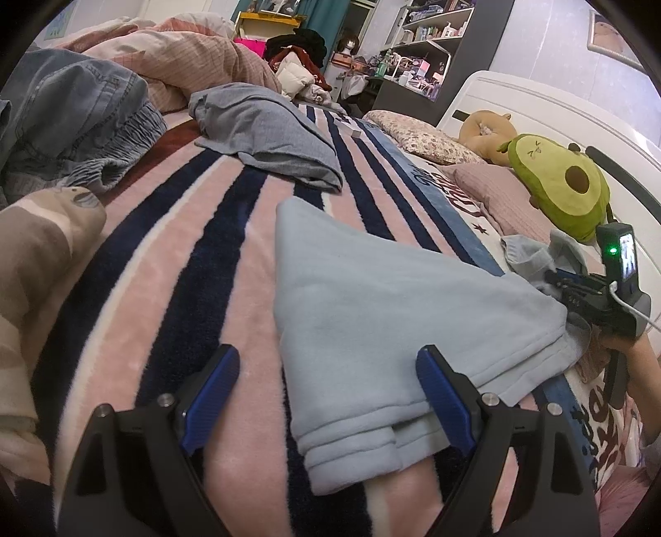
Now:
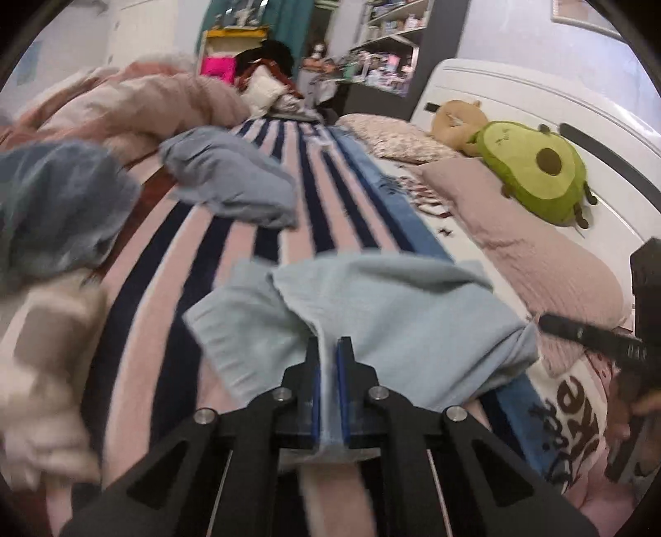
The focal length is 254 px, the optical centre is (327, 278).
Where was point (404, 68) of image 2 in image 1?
[435, 75]
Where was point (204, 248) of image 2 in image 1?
[235, 192]
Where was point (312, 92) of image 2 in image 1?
[337, 87]
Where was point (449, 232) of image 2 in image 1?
[484, 230]
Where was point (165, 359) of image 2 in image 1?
[170, 308]
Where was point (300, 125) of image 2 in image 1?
[328, 112]
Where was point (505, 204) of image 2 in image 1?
[535, 213]
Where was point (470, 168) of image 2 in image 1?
[501, 174]
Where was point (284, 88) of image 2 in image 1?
[312, 77]
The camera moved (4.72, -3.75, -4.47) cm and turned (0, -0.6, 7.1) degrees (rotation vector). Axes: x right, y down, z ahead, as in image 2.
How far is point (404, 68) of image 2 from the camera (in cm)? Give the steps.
In image 1: (435, 75)
Lens distortion: too large to triangulate
Depth ≈ 139.8 cm
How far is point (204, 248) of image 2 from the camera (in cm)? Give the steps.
In image 1: (235, 192)
Lens distortion: too large to triangulate
Depth ≈ 27.3 cm
